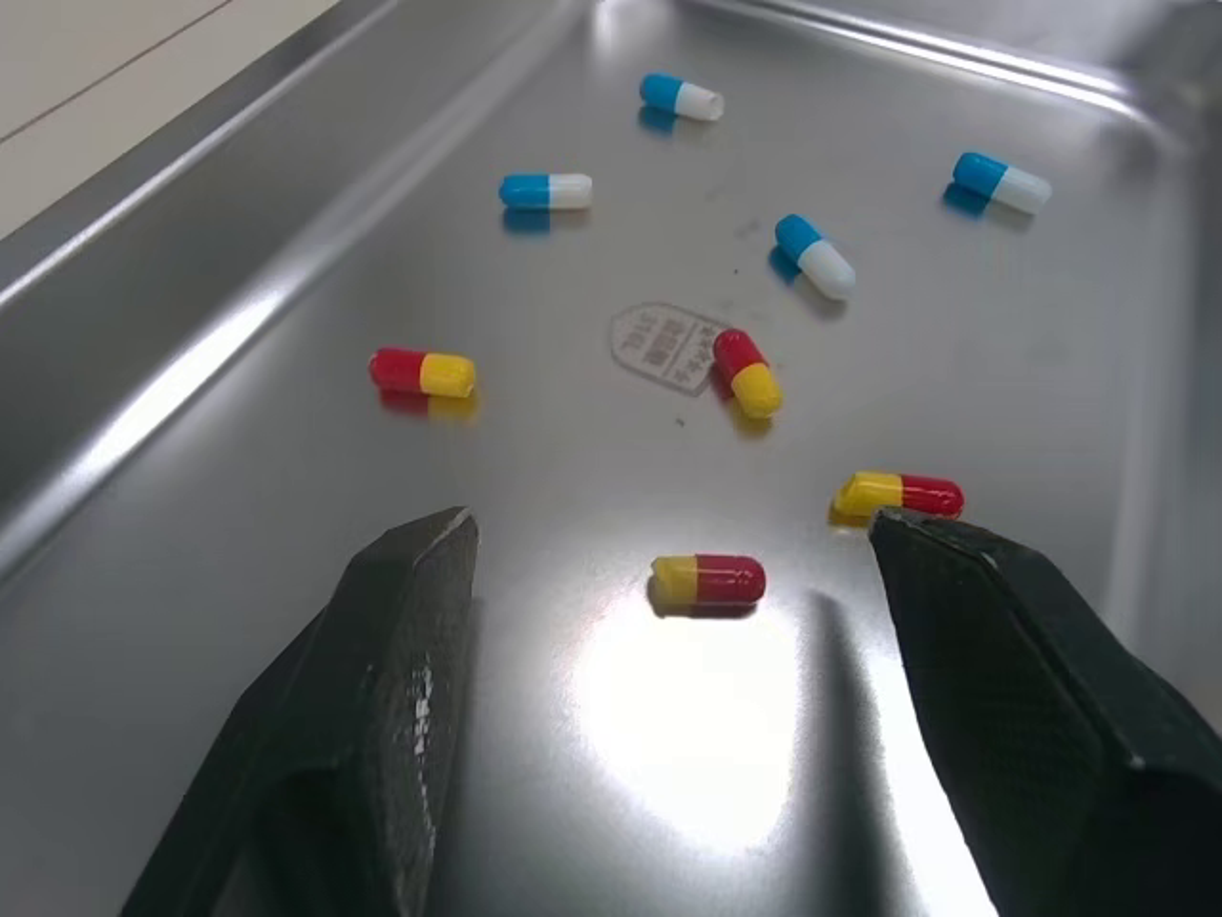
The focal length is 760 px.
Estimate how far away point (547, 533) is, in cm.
12.0
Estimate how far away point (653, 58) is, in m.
0.20
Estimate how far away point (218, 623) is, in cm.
11.1
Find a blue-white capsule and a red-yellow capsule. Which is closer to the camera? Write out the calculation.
Blue-white capsule: pixel (524, 191), depth ≈ 16.1 cm
Red-yellow capsule: pixel (867, 491), depth ≈ 11.9 cm
Comparison: 11.9 < 16.1
Closer to the camera: red-yellow capsule
